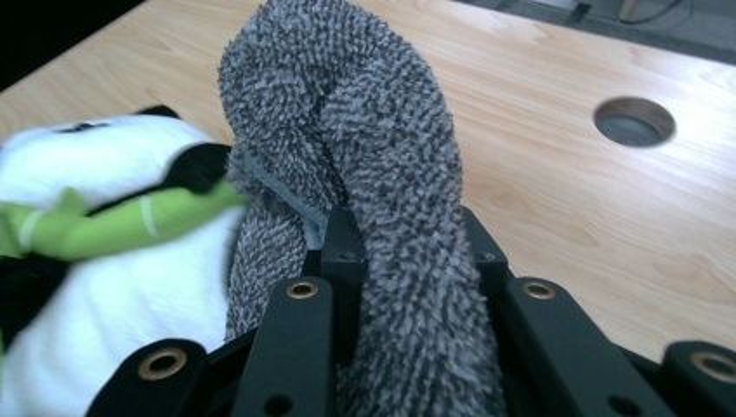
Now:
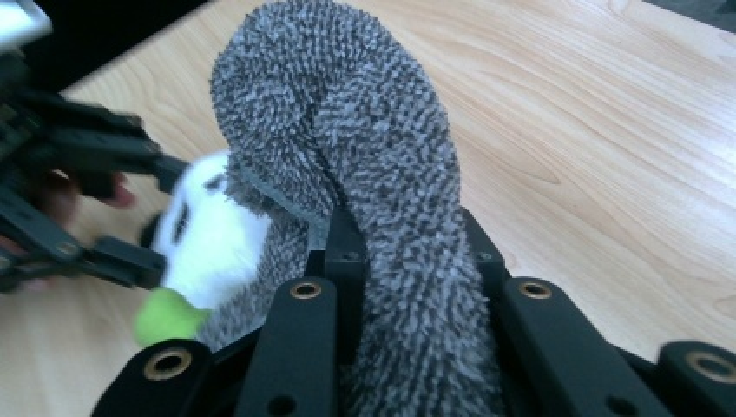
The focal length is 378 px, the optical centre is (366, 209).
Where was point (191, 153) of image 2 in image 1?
hidden
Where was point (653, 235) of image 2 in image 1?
hidden
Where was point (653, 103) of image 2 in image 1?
[447, 67]
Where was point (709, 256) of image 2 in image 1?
[489, 168]
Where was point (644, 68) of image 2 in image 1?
[441, 44]
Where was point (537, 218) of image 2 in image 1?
hidden
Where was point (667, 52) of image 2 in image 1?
[457, 31]
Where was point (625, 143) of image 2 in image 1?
hidden
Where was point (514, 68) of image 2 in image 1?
hidden
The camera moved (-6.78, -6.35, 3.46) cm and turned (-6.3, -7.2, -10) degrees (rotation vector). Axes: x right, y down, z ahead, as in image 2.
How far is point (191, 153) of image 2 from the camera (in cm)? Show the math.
In image 1: hidden, so can't triangulate
Depth ≈ 31.2 cm
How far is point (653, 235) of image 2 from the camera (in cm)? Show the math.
In image 1: hidden, so can't triangulate
Depth ≈ 21.7 cm
